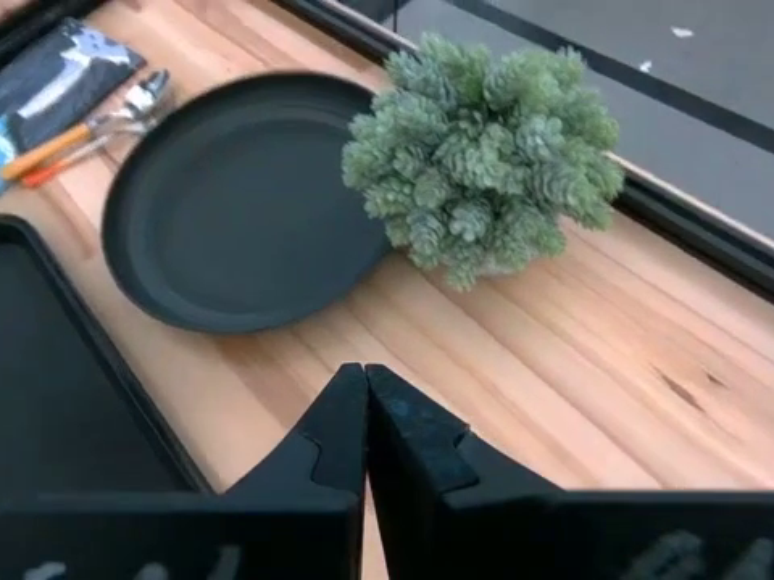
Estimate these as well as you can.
[INFO] width (the plant @ (x=474, y=152)): 13.2 centimetres
